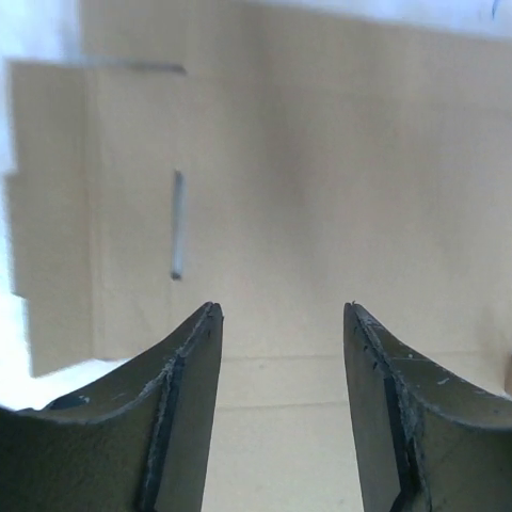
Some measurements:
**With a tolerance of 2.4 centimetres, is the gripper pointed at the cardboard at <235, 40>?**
no

